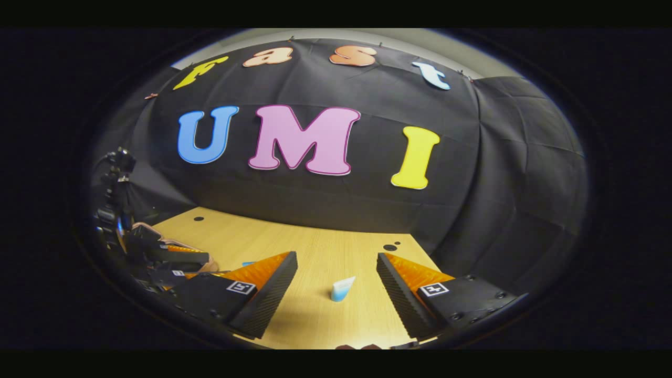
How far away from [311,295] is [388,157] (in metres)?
0.56

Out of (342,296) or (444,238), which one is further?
(444,238)

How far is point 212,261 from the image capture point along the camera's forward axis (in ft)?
0.94

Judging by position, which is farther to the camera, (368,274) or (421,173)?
(421,173)

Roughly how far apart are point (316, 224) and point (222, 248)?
41.0 cm

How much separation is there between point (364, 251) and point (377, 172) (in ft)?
1.10

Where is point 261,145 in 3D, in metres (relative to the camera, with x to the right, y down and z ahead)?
(-0.271, -0.232, 0.493)

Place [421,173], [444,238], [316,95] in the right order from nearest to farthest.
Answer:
1. [316,95]
2. [421,173]
3. [444,238]

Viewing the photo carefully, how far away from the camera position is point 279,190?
0.58 m

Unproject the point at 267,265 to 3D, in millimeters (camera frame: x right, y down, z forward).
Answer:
(-57, 60, 111)

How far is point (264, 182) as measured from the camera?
22.12 inches

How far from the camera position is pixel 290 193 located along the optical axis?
588 mm

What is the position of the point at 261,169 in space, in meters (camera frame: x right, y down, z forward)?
(-0.279, -0.137, 0.535)

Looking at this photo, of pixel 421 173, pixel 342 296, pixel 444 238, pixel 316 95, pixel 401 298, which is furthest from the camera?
pixel 444 238

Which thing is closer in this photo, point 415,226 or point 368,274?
point 368,274

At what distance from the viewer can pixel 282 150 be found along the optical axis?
51.0 centimetres

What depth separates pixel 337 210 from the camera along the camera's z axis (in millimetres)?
632

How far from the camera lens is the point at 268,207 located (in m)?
0.61

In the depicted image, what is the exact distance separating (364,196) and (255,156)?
1.487ft

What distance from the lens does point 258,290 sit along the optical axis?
7.3 cm

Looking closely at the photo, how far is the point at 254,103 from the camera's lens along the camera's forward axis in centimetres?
41.4

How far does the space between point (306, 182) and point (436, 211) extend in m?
0.60

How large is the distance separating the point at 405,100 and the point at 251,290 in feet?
2.31
